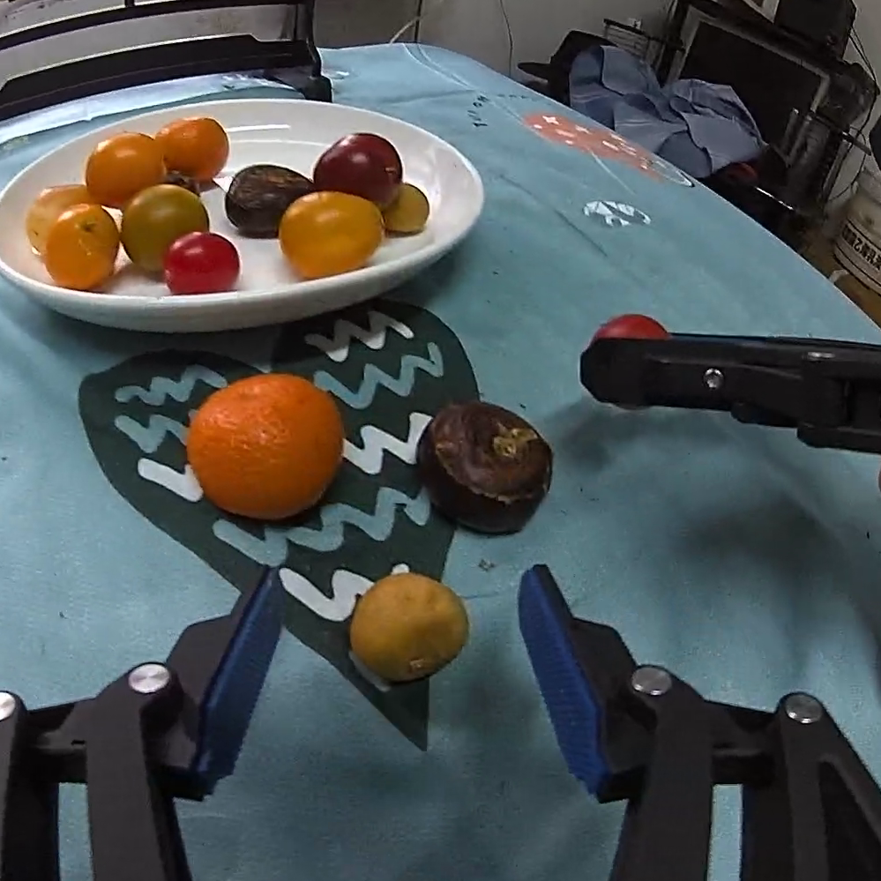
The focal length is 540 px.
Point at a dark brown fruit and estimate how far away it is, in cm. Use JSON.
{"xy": [485, 465], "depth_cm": 15.7}
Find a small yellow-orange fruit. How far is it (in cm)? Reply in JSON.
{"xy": [410, 625], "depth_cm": 11.7}
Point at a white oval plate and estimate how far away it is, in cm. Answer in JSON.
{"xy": [276, 128], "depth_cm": 32.2}
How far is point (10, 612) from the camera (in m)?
0.119
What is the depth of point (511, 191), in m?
0.320
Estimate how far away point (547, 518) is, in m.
0.170
